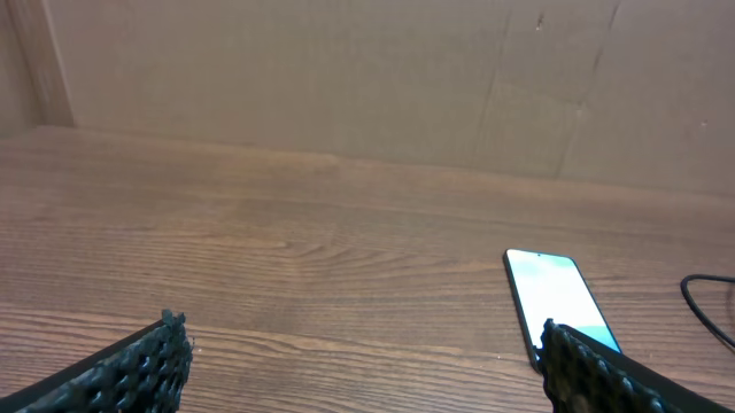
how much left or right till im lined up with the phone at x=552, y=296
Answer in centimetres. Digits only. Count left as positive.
-17.6
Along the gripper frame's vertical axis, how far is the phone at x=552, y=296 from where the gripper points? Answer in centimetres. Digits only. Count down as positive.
16.0
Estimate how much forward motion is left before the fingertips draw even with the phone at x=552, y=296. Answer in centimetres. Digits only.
21.0
